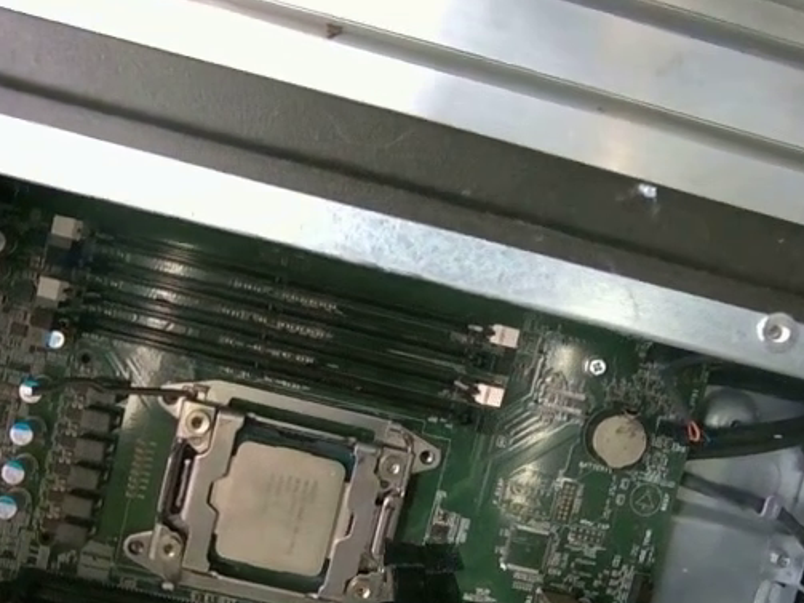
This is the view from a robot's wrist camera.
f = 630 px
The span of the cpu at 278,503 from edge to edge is 4.5 cm.
